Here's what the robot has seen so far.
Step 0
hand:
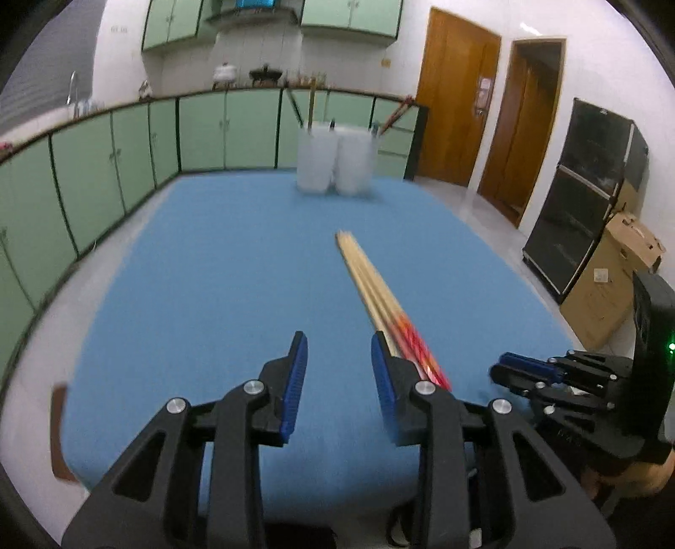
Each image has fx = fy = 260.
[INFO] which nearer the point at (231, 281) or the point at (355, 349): The point at (355, 349).
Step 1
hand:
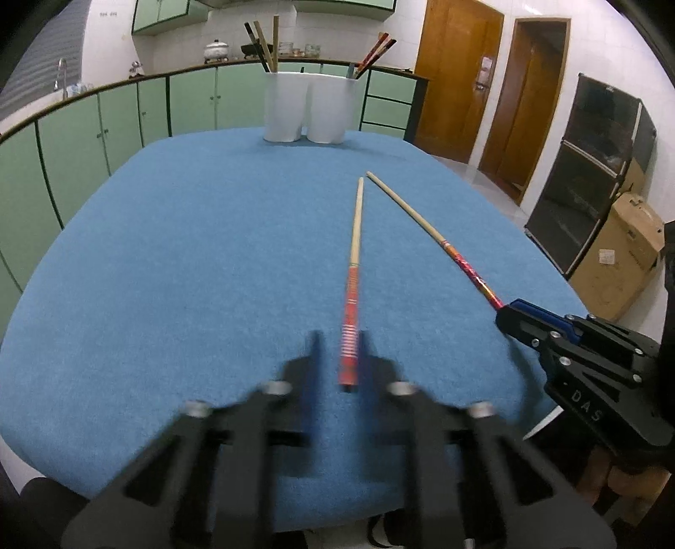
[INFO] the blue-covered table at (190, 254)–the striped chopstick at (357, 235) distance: 0.128 m.
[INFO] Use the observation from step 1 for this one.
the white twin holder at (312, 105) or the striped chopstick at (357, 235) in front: The striped chopstick.
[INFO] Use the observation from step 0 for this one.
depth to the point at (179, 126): 1.656 m.
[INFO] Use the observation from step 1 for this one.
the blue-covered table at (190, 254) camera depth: 0.165 m.
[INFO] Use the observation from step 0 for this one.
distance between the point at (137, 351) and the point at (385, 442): 0.216 m.
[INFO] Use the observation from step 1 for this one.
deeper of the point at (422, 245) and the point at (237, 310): The point at (422, 245).
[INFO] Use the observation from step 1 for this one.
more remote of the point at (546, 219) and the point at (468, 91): The point at (468, 91).
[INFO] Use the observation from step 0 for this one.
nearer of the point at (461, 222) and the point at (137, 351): The point at (137, 351).
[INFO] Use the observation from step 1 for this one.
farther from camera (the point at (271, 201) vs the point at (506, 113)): The point at (506, 113).
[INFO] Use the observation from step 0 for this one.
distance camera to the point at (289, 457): 0.136 m.
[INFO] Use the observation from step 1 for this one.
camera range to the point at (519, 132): 2.098 m.
